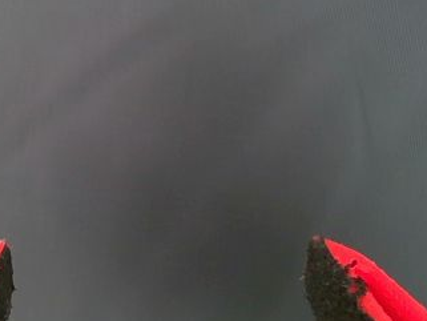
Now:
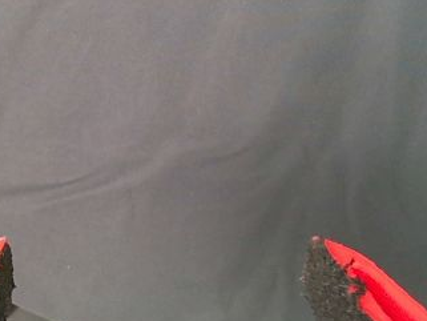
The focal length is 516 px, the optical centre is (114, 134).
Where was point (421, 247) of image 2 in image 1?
out of view
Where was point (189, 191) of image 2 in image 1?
out of view
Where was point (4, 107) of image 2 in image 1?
out of view
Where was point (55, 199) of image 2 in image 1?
out of view
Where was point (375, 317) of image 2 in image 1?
on the gripper
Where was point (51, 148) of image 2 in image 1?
out of view
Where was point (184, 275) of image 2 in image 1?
out of view
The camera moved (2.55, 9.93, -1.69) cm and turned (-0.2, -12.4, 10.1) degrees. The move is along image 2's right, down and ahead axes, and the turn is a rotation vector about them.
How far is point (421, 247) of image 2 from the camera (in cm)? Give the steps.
Same point in image 1: out of view, so can't triangulate
Depth: about 24.8 cm
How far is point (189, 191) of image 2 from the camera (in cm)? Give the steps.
Same point in image 1: out of view, so can't triangulate
Depth: about 25.9 cm
